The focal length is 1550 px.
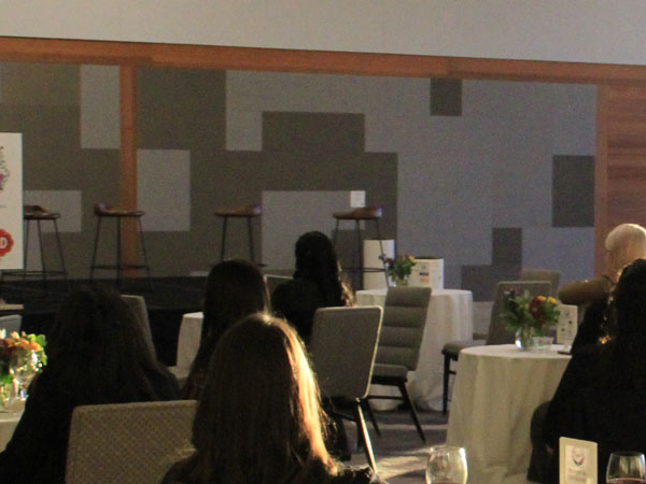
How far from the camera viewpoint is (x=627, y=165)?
13563mm

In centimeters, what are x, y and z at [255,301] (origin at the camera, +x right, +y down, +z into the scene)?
(-21, 19, 494)

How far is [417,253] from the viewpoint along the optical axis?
42.2ft

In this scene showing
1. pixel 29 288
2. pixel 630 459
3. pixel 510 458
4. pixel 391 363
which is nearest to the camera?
pixel 630 459

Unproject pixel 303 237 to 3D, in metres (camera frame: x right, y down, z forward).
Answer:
(-0.09, -0.02, 7.10)

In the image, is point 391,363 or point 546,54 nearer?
point 391,363

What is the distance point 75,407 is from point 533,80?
974cm

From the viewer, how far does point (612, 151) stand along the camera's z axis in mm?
13488

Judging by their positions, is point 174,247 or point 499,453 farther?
point 174,247

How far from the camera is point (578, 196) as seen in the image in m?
13.4

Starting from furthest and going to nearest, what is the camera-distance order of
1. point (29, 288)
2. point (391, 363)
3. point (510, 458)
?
point (29, 288), point (391, 363), point (510, 458)

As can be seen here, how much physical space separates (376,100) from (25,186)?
9.33ft

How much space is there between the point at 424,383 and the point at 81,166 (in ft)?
13.3

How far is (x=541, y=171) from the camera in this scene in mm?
13221

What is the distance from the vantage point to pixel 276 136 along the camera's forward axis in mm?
12337

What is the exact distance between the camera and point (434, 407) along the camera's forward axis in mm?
8734

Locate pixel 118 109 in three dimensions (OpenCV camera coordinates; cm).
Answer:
(-150, -99, 1186)

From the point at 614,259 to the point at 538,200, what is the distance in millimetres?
7002

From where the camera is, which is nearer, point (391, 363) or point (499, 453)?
point (499, 453)

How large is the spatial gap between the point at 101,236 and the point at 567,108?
4141mm

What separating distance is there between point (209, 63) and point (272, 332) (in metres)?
9.64

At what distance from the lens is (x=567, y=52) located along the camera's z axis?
13.3 metres

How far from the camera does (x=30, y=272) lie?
11514mm
